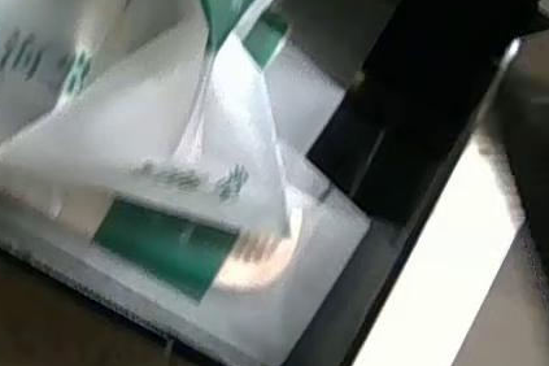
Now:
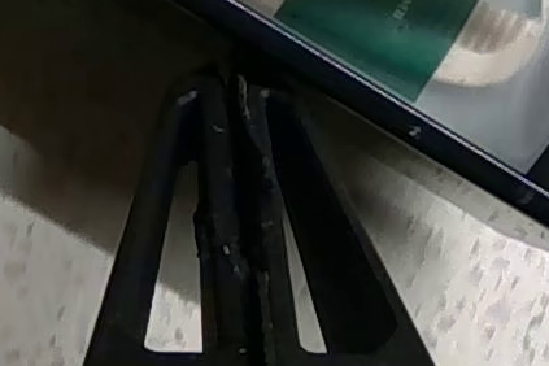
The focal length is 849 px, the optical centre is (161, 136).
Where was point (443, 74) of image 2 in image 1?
[220, 280]
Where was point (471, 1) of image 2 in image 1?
[236, 229]
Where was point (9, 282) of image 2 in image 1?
out of view
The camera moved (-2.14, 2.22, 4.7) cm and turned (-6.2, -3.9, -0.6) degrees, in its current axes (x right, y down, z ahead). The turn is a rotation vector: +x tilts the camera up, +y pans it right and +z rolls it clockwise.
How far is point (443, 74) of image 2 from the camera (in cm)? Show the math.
In image 1: (220, 280)
Lens distortion: small
Corrected for the turn = (220, 280) rotated by (6.2, 3.9, 0.6) degrees = (276, 188)
Disparity in x = 276 − 443 = -167 px
Pixels from centre = 276 − 161 = 115 px
Depth = (focal length × move right − pixels from centre × move ahead) / disparity = (849 × (-2.14) − 115 × 4.7) / (-167) = (-1816.86 − 540.5) / (-167) = -2357.36 / (-167) = 14.1 cm
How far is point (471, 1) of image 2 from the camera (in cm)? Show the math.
In image 1: (236, 229)
Lens distortion: small
Corrected for the turn = (236, 229) rotated by (6.2, 3.9, 0.6) degrees = (294, 138)
Disparity in x = 294 − 471 = -177 px
Pixels from centre = 294 − 161 = 133 px
Depth = (focal length × move right − pixels from centre × move ahead) / disparity = (849 × (-2.14) − 133 × 4.7) / (-177) = (-1816.86 − 625.1) / (-177) = -2441.96 / (-177) = 13.8 cm
